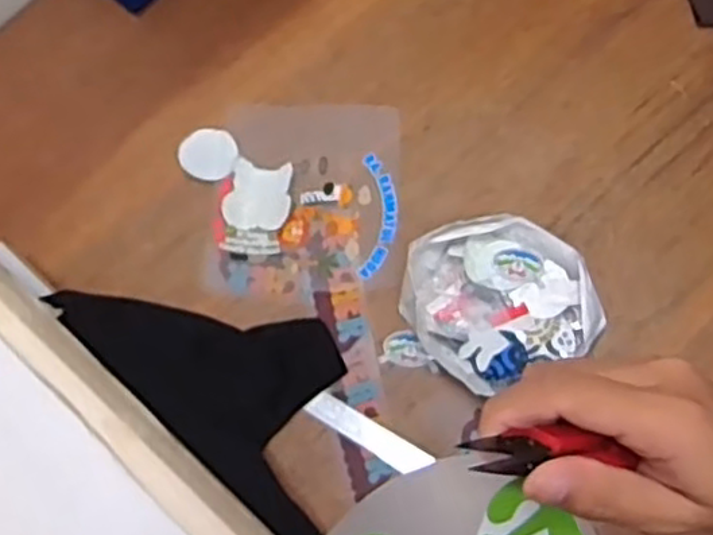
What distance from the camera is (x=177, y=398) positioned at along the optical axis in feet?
2.720

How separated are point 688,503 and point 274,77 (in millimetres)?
773

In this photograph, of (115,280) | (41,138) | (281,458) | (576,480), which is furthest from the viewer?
(41,138)

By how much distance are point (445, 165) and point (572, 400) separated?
25.45 inches

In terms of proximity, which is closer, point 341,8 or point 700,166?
point 700,166

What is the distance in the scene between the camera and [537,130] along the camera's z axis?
905 millimetres

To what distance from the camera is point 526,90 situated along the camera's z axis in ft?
3.031

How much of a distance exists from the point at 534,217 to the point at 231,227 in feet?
1.039

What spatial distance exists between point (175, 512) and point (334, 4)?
1.934 ft

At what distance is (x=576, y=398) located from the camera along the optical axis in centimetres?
28.0

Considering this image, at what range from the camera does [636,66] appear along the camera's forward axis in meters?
0.912

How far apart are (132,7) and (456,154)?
40.7 cm

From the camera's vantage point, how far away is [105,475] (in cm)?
68.7

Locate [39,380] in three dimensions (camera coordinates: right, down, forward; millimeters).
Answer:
(-243, 90, 717)

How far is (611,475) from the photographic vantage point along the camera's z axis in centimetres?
28.0

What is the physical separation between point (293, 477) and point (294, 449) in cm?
2.7

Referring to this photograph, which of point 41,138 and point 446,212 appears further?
point 41,138

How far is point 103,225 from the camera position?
3.117ft

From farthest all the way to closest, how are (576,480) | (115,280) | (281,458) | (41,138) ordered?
(41,138), (115,280), (281,458), (576,480)

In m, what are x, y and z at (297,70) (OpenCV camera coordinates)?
(-0.059, -0.216, 0.966)

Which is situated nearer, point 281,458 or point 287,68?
point 281,458

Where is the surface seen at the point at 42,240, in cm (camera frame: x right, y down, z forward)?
(-31.8, -2.6, 95.1)

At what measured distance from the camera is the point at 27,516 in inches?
27.21
